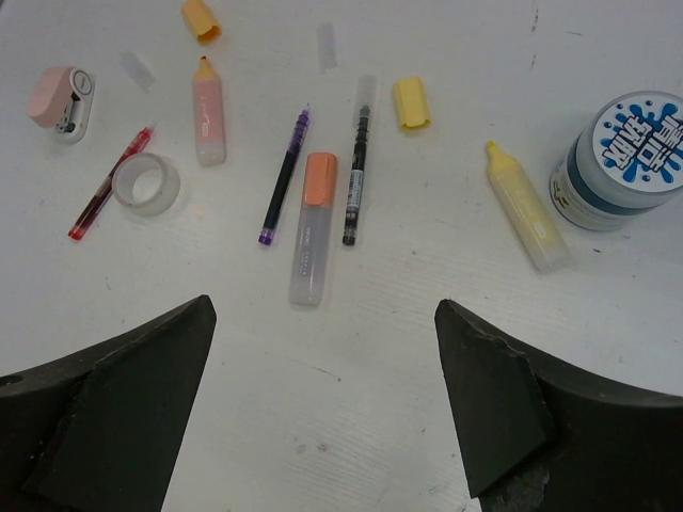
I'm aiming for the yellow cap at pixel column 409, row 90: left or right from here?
right
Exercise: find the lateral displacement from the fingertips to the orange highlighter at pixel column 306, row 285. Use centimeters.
2.0 centimeters to the left
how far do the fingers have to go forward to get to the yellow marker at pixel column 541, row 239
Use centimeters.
11.0 centimeters
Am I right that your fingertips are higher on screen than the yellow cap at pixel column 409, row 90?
no
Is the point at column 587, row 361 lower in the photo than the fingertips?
yes
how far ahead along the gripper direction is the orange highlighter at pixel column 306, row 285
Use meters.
0.102 meters
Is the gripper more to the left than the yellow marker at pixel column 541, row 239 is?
yes
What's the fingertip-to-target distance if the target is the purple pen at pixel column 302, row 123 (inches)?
9.1 inches
